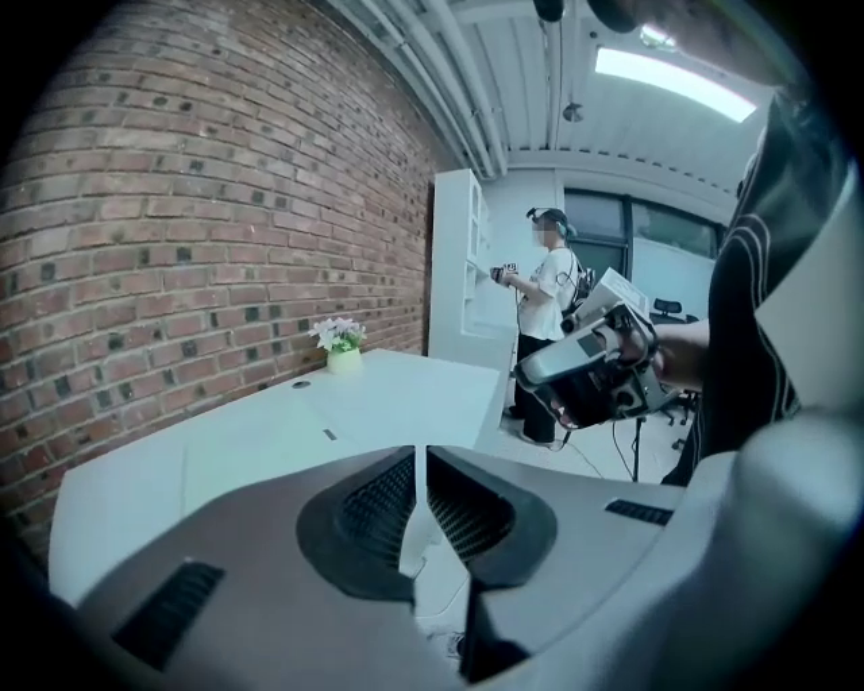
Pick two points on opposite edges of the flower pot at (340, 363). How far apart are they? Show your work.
Actual size: about 11.8 cm
Edges: (327, 363), (360, 359)
Size in the image = sqrt((360 - 327)^2 + (363 - 359)^2) = 33 px
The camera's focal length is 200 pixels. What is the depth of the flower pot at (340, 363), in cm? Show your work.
Depth = focal length * actual size / size in the image = 200 * 11.8 / 33 = 71.5 cm
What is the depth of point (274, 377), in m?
0.568
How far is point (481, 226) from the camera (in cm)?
154.7
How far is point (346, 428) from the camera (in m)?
0.406
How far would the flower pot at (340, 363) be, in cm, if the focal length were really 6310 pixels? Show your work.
Depth = focal length * actual size / size in the image = 6310 * 11.8 / 33 = 2256.3 cm
